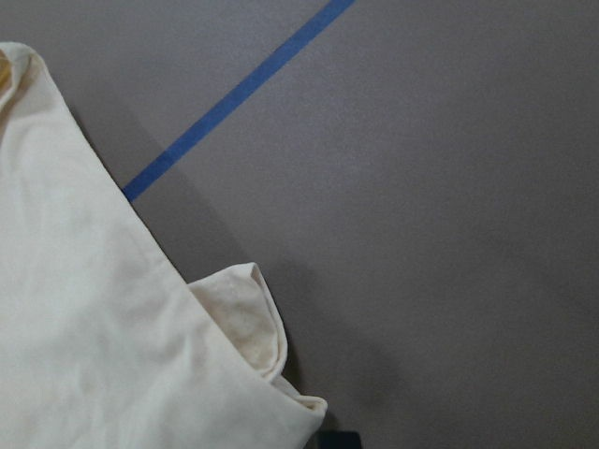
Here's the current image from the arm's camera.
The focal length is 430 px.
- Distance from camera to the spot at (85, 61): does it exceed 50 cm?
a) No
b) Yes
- a
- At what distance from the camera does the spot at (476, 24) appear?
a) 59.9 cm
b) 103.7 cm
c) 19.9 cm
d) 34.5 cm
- c
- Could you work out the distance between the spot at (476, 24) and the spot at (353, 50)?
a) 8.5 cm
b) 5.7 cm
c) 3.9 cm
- b
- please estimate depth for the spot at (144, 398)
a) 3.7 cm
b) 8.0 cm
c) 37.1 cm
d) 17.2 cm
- d
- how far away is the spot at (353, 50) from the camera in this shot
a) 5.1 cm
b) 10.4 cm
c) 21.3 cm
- c
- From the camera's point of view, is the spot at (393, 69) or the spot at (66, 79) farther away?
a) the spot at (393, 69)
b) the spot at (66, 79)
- b
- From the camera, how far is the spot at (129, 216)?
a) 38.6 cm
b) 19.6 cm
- b
